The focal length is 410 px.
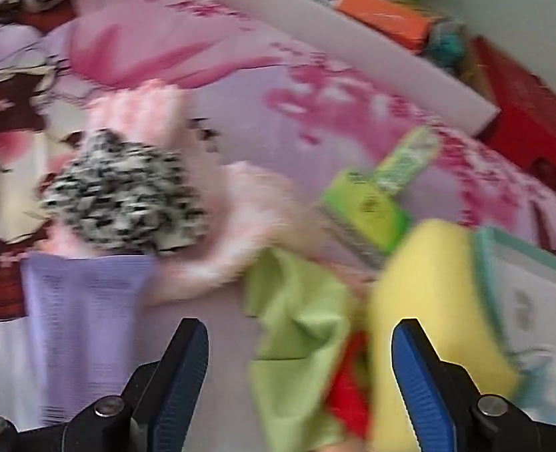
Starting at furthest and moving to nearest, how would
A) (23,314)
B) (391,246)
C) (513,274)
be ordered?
(513,274) → (391,246) → (23,314)

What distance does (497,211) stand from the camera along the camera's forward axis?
0.386m

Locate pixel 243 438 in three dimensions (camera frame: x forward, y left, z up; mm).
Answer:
(180, 18, -104)

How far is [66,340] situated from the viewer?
0.150 metres

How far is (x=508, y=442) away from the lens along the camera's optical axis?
0.061 metres

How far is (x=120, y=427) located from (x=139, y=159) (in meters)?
0.131

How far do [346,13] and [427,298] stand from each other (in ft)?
1.289

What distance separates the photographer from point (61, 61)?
0.264 meters

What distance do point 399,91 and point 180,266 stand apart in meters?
0.374

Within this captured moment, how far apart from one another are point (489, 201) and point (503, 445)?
1.246ft

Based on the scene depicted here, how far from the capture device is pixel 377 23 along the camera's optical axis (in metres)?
0.423

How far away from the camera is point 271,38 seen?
0.394m

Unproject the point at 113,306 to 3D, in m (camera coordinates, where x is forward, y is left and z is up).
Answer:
(0.164, 0.071, -0.034)

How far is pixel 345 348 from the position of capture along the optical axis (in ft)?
0.601

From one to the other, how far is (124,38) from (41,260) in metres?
0.224

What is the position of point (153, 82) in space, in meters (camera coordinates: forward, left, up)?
(0.244, 0.081, 0.092)

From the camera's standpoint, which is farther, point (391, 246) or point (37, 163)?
point (391, 246)

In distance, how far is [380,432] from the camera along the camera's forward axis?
163mm

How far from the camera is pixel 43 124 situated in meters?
0.230

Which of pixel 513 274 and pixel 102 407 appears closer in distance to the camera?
pixel 102 407

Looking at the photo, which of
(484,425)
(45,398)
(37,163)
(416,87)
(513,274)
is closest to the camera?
(484,425)

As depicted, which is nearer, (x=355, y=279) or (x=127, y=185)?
(x=127, y=185)

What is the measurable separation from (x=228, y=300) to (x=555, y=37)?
31.68 inches
